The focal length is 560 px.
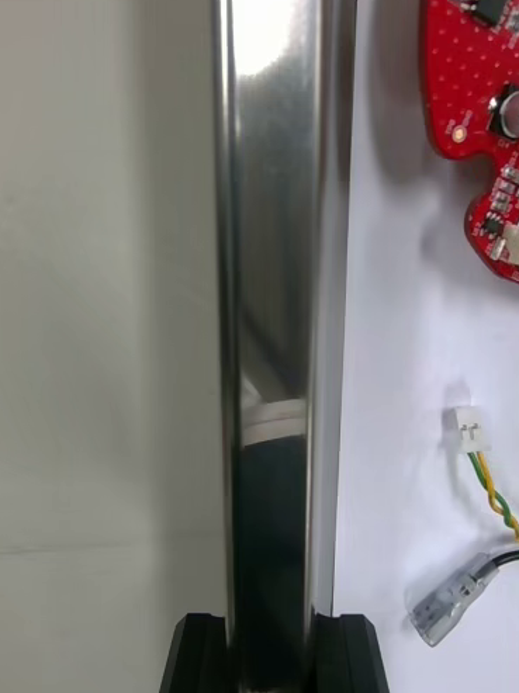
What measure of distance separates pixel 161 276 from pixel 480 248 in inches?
2.46

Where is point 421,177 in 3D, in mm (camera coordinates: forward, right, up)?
(107, 31, 33)

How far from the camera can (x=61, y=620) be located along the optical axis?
4.98 inches

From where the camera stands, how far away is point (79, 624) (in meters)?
0.127

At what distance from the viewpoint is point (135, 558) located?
0.124 meters

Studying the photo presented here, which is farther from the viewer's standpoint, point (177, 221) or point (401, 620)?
point (401, 620)

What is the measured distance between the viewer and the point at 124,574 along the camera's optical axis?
12.5 centimetres

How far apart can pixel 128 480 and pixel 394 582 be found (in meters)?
0.070

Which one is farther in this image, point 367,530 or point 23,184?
point 367,530

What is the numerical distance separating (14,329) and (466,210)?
92 mm

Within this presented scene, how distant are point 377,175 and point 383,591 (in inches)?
3.86

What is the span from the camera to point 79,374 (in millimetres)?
111

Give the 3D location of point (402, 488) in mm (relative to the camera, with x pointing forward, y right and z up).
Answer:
(127, 33, -33)

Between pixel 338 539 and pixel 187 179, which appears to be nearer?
pixel 187 179

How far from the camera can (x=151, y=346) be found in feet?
0.365

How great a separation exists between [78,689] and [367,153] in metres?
0.139

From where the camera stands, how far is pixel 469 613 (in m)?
0.139

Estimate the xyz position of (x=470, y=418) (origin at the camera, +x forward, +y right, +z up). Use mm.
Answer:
(123, 48, -16)

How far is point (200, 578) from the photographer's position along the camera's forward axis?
0.417 ft

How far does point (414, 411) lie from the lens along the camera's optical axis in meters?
0.122

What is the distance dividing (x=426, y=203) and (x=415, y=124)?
0.015 m
